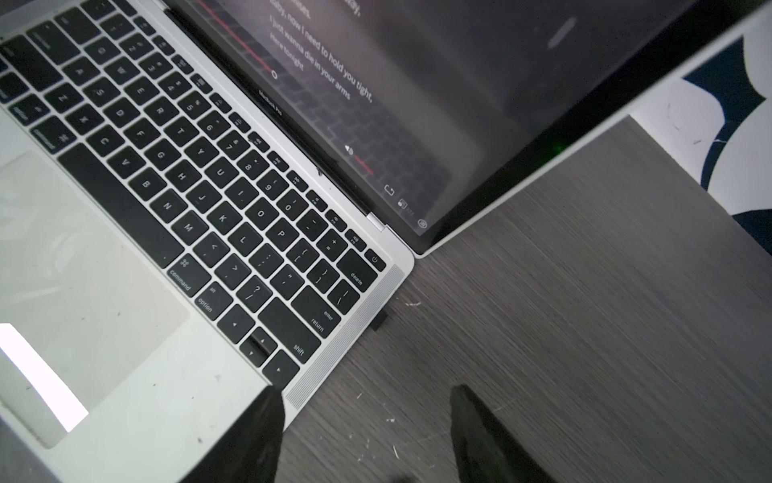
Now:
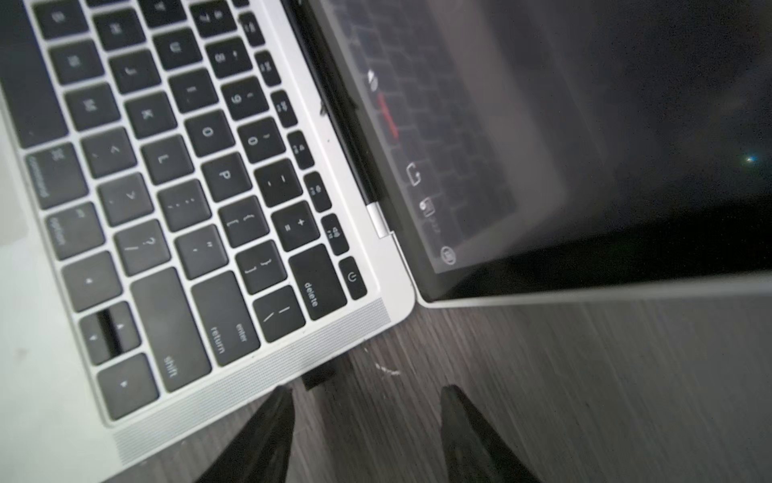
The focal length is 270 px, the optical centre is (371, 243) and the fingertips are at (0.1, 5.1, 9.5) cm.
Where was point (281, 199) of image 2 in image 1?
[318, 233]
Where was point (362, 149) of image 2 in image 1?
[351, 186]
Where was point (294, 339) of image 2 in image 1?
[357, 307]
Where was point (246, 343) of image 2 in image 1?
[333, 320]
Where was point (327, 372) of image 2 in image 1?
[381, 318]
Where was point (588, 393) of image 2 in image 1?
[529, 267]
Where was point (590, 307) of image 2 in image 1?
[508, 213]
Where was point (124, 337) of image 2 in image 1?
[267, 346]
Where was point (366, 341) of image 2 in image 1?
[395, 292]
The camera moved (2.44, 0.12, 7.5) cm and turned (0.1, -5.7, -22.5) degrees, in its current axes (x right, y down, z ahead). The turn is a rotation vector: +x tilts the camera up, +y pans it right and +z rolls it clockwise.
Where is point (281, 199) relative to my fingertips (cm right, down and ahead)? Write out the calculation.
In image 1: (318, 233)
Lens distortion: small
With the camera's turn undone = (318, 233) rotated by (-0.1, 5.7, 22.5) degrees = (352, 219)
Parallax in x = 352 - 281 = 71 px
Pixels from centre = 352 - 371 = -19 px
Depth = (focal length * move right - pixels from centre * move ahead) / parallax = (270 * 2.44 - (-19) * 7.5) / 71 = (658.8 - (-142.5)) / 71 = 801.3 / 71 = 11.3 cm
Right of the camera = (x - centre x) * depth / focal length = (281 - 371) * 11.3 / 270 = -3.8 cm
Down from the camera = (y - centre y) * depth / focal length = (199 - 243) * 11.3 / 270 = -1.8 cm
From the fingertips = (right, down, depth) - fingertips = (-3.8, -1.8, 11.3) - (0.1, 5.1, 9.5) = (-3.9, -6.9, 1.8) cm
If I closed now, would that point be between the fingertips? no
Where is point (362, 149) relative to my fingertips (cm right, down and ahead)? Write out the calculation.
In image 1: (351, 186)
Lens distortion: small
With the camera's turn undone = (351, 186) rotated by (-0.1, 5.7, 22.5) degrees = (400, 188)
Parallax in y = 188 - 149 = 39 px
Pixels from centre = 188 - 243 = -55 px
Depth = (focal length * move down - pixels from centre * move ahead) / parallax = (270 * 0.12 - (-55) * 7.5) / 39 = (32.4 - (-412.5)) / 39 = 444.9 / 39 = 11.4 cm
Right of the camera ~ -0.4 cm
Down from the camera ~ -3.7 cm
From the fingertips = (right, down, depth) - fingertips = (-0.4, -3.7, 11.4) - (0.1, 5.1, 9.5) = (-0.5, -8.8, 1.9) cm
If I closed now, would that point be between the fingertips? no
